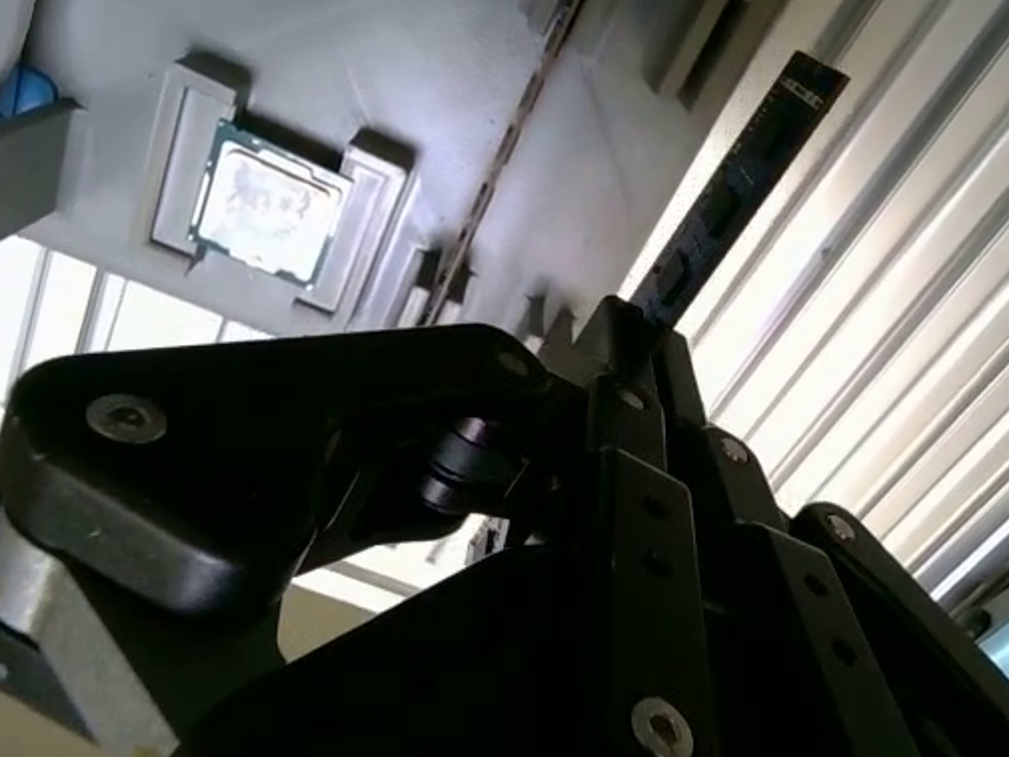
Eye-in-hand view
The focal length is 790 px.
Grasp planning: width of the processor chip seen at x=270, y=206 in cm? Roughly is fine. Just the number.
4
